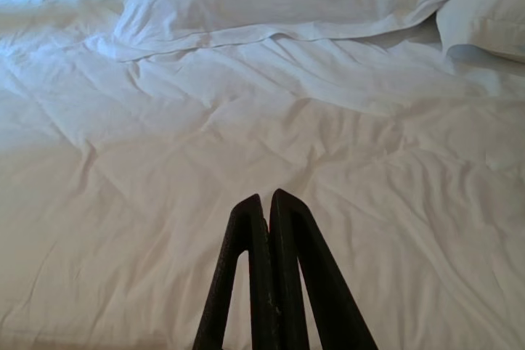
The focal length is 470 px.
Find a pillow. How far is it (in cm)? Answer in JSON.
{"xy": [200, 4], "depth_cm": 93.2}
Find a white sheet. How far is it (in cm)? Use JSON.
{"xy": [0, 195], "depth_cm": 61.8}
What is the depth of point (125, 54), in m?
0.93
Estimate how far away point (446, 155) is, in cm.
66.8
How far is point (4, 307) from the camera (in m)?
0.51
